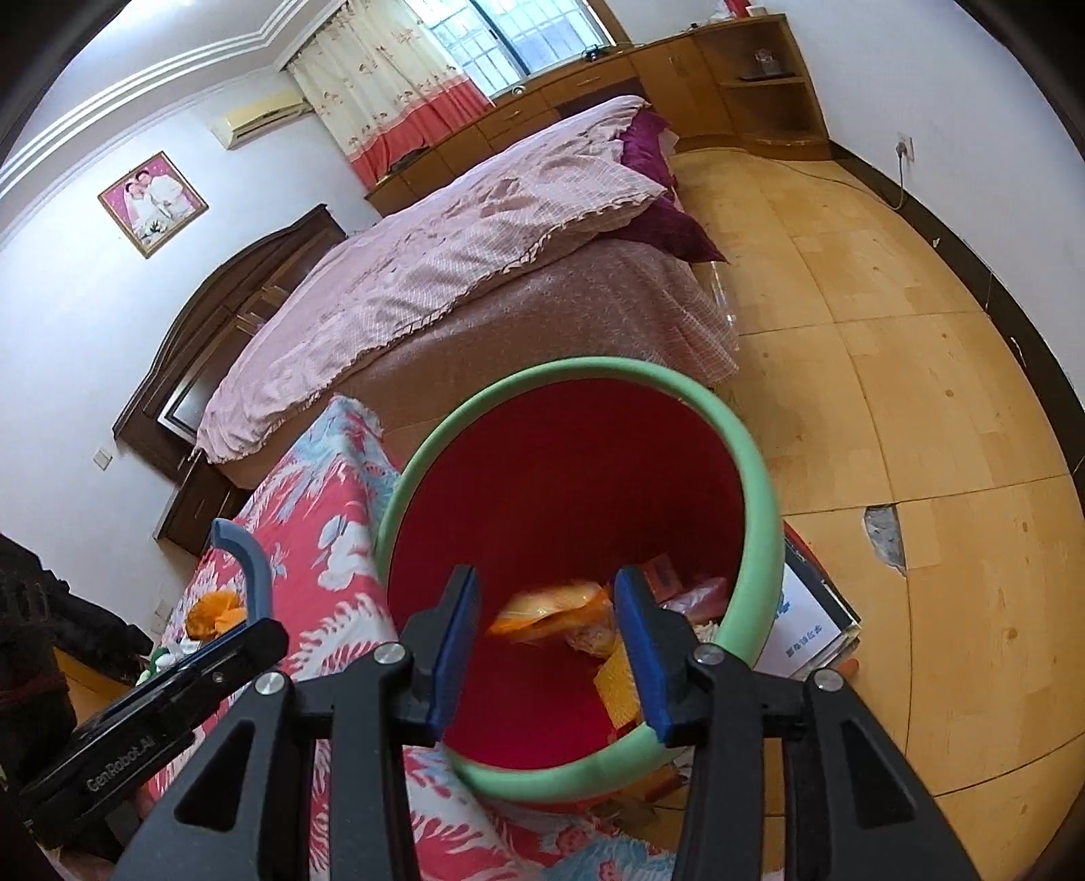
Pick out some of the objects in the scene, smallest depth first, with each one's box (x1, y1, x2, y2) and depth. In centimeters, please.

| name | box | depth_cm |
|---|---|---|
| red floral cloth | [151, 396, 673, 881] | 27.8 |
| white book | [754, 538, 860, 678] | 29.2 |
| pink plastic wrapper | [663, 577, 732, 625] | 32.6 |
| bed | [115, 97, 736, 553] | 52.1 |
| pink bedspread | [197, 97, 664, 462] | 54.3 |
| wooden cabinet | [155, 453, 251, 557] | 137.4 |
| wooden cabinet | [490, 109, 560, 152] | 205.1 |
| wooden cabinet | [437, 125, 493, 177] | 226.9 |
| wooden cabinet | [401, 150, 456, 199] | 245.2 |
| wooden cabinet | [367, 175, 417, 217] | 263.6 |

